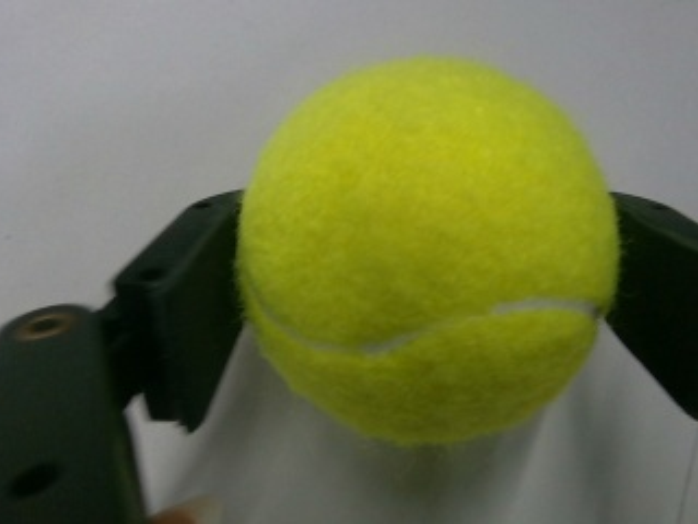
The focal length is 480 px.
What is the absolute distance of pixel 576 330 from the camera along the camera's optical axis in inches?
2.49

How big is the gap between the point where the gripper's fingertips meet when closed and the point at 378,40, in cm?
8.8

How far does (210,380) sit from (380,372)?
36 millimetres

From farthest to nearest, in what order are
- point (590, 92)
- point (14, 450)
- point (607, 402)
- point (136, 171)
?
point (590, 92) → point (136, 171) → point (607, 402) → point (14, 450)

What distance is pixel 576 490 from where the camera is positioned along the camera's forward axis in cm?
10.1

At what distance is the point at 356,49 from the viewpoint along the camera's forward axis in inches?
6.20

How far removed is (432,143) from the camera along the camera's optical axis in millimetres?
58

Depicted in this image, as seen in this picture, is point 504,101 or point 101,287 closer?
point 504,101

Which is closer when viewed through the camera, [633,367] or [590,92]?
[633,367]

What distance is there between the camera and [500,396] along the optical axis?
2.51 inches

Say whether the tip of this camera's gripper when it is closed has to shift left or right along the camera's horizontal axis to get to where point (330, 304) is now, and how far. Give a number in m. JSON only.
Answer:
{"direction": "left", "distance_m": 0.017}

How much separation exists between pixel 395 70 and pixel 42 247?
100 mm

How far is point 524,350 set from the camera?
60 mm

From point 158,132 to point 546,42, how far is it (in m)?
0.135

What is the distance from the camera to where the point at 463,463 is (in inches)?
4.04

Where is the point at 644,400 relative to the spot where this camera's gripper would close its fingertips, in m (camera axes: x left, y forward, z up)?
(-0.058, 0.003, -0.039)

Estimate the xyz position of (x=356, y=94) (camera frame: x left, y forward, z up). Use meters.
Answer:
(-0.001, 0.064, 0.023)

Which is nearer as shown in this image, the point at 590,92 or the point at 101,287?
the point at 101,287

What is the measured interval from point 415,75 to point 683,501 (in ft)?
0.362

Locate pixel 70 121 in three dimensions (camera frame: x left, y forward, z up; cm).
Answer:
(7.7, 13.8, 3.9)

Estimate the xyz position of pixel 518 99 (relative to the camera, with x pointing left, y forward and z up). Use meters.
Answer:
(-0.024, 0.066, 0.023)

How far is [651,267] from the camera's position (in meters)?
0.082

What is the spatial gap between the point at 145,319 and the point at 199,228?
0.070 feet

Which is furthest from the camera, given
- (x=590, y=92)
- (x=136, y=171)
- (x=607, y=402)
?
(x=590, y=92)

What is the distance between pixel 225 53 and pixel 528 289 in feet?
0.437

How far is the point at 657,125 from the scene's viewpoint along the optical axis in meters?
0.150

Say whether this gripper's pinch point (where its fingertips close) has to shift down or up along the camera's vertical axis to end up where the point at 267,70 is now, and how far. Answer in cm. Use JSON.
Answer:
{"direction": "up", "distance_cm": 5.5}
